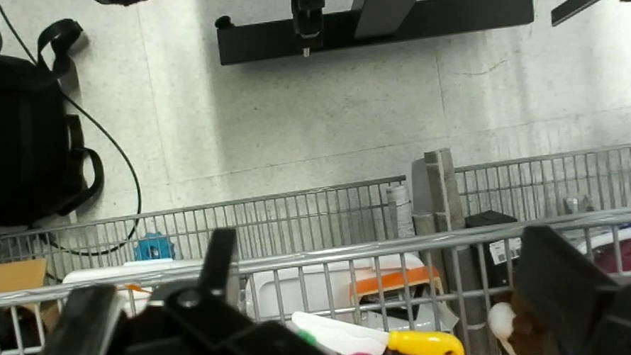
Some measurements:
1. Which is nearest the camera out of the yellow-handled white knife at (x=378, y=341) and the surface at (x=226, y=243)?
The surface at (x=226, y=243).
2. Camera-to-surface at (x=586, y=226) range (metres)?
~0.404 metres.
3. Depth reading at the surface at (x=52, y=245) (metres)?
~1.110 metres.
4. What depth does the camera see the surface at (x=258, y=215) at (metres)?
~1.070 metres.
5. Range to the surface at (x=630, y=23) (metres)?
~1.109 metres.
